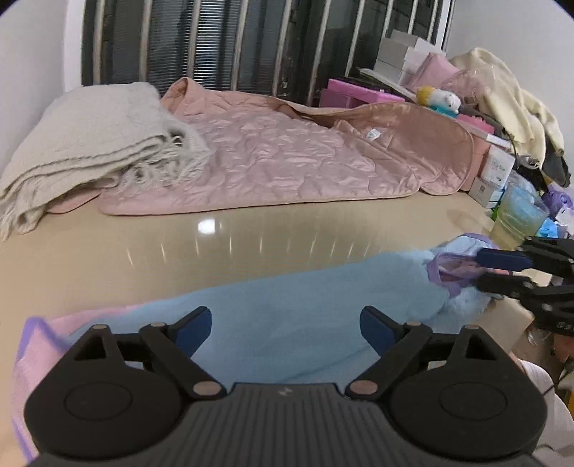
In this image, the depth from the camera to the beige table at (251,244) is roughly 10.8 inches.
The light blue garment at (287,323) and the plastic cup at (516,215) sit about 14.5 inches from each other.
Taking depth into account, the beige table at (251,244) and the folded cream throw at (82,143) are 10.7 inches apart.
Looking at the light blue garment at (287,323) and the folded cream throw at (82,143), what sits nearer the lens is the light blue garment.
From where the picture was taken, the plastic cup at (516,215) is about 11.4 inches away.
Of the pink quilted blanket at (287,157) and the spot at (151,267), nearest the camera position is the spot at (151,267).
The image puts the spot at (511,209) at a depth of 11.7 inches.
